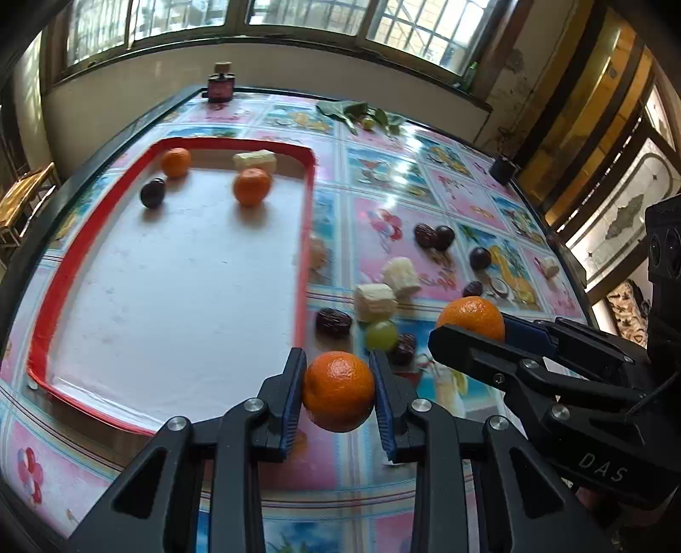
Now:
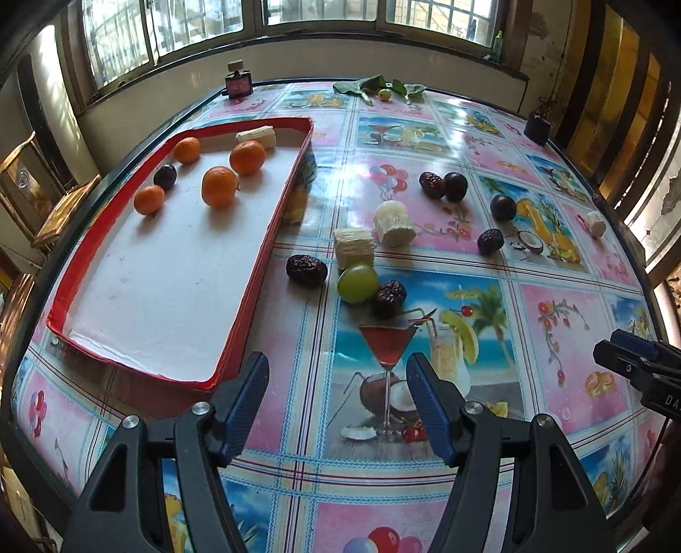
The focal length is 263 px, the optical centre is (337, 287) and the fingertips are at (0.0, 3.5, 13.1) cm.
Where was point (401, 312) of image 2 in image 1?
[413, 358]
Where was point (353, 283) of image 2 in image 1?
[380, 338]
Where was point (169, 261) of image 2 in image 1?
[174, 301]
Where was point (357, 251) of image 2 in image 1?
[382, 308]
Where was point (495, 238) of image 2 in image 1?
[478, 291]
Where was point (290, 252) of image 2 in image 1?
[310, 302]
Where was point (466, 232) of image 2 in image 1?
[452, 282]
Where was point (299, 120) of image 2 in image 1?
[299, 149]
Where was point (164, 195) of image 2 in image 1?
[151, 216]
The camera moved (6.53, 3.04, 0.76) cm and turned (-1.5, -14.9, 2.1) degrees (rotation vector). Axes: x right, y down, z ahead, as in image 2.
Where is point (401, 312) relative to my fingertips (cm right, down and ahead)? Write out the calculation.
Match in image 1: (413, 358)
Lens distortion: small
With the camera's turn undone = (413, 358) rotated by (1.5, 14.9, -2.1) degrees = (497, 354)
Parallax in x = 497 − 401 = 96 px
Pixels from centre = 497 − 337 = 160 px
Depth = (focal length × move right − pixels from centre × move ahead) ÷ parallax = (263 × 6.53 − 160 × 0.76) ÷ 96 = (1717.39 − 121.6) ÷ 96 = 1595.79 ÷ 96 = 16.6 cm
Right of the camera = (x − centre x) × depth ÷ focal length = (401 − 337) × 16.6 ÷ 263 = 4.0 cm
Down from the camera = (y − centre y) × depth ÷ focal length = (312 − 287) × 16.6 ÷ 263 = 1.6 cm
Offset = (right, down, depth) − fingertips = (4.0, 1.6, 16.6) − (0.0, 3.5, 13.1) = (4.0, -1.9, 3.5) cm
Between the fingers? no
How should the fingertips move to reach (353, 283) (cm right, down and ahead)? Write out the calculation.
Match in image 1: (380, 338)
Lens distortion: small
With the camera's turn undone = (380, 338) rotated by (1.5, 14.9, -2.1) degrees = (457, 332)
Parallax in x = 457 − 353 = 104 px
Pixels from centre = 457 − 337 = 120 px
Depth = (focal length × move right − pixels from centre × move ahead) ÷ parallax = (263 × 6.53 − 120 × 0.76) ÷ 104 = (1717.39 − 91.2) ÷ 104 = 1626.19 ÷ 104 = 15.6 cm
Right of the camera = (x − centre x) × depth ÷ focal length = (353 − 337) × 15.6 ÷ 263 = 0.9 cm
Down from the camera = (y − centre y) × depth ÷ focal length = (283 − 287) × 15.6 ÷ 263 = -0.2 cm
Offset = (right, down, depth) − fingertips = (0.9, -0.2, 15.6) − (0.0, 3.5, 13.1) = (0.9, -3.7, 2.5) cm
Between the fingers? no
